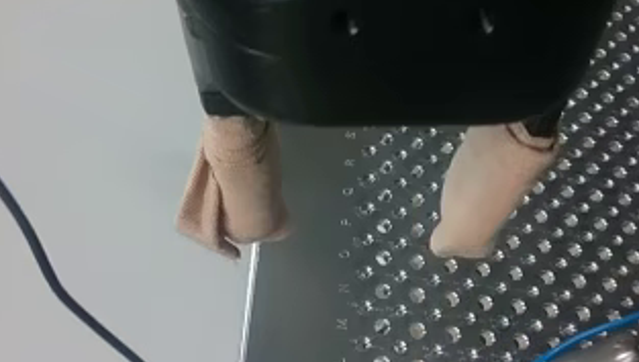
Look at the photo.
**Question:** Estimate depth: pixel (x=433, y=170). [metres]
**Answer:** About 0.390 m

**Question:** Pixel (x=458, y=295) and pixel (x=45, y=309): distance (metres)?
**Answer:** About 0.221 m

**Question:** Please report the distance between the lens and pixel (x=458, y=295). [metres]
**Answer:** About 0.356 m

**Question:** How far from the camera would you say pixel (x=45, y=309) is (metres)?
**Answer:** About 0.317 m

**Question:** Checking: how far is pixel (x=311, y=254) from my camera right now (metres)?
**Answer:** About 0.352 m

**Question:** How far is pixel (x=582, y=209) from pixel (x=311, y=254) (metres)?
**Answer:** About 0.183 m

